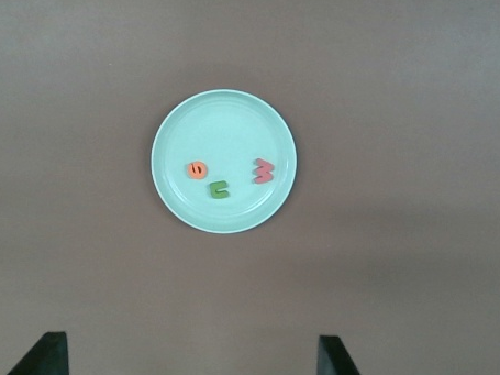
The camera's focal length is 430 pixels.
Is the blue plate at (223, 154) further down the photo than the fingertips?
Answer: No.
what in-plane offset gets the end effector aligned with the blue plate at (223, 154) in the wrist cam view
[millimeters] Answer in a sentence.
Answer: Aligning the claw with the blue plate in the tool frame takes 13 mm to the right and 58 mm up.
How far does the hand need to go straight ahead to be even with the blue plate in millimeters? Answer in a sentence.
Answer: The along-axis distance from the fingertips to the blue plate works out to 444 mm.
